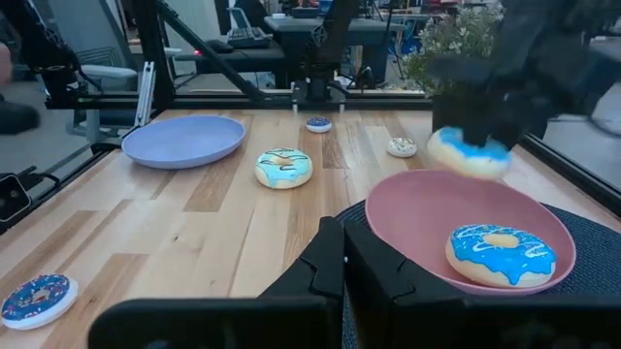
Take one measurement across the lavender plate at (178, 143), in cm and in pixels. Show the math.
Real span: about 18.6 cm
Edge pixels: (125, 152), (244, 132)
Apparent span = sqrt((244 - 125)^2 + (152 - 132)^2) = 121 px
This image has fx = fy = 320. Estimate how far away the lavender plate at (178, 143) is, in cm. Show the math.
Depth = focal length * real span / apparent span = 320 * 18.6 / 121 = 49.2 cm
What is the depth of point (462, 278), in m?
0.274
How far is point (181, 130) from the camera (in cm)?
58.0
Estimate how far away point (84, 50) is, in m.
1.639
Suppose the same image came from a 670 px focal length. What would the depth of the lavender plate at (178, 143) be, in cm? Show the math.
Depth = focal length * real span / apparent span = 670 * 18.6 / 121 = 103.0 cm
